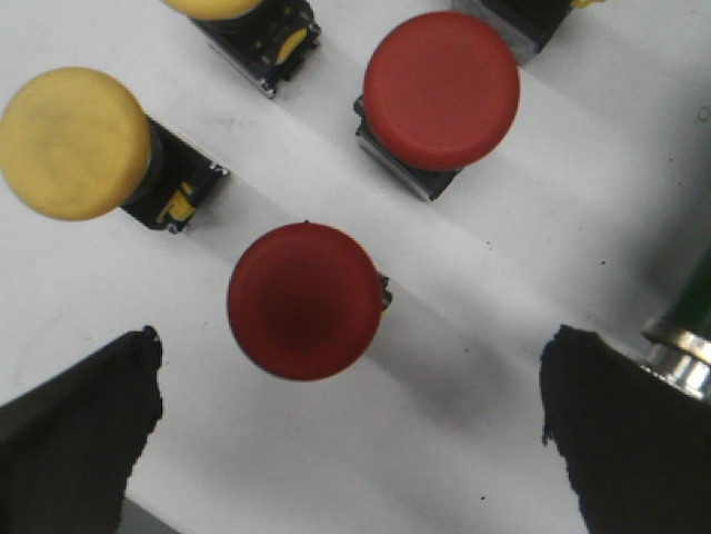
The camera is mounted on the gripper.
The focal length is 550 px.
1. If the red button seen at (440, 89) were pushed toward the left edge of the photo, would it get horizontally farther from the yellow button seen at (74, 130)?
no
2. Suppose a robot must pull the yellow button seen at (74, 130), not push it, so it lines up with the image centre. Which side of the yellow button seen at (74, 130) should the gripper hold, right or left?
right
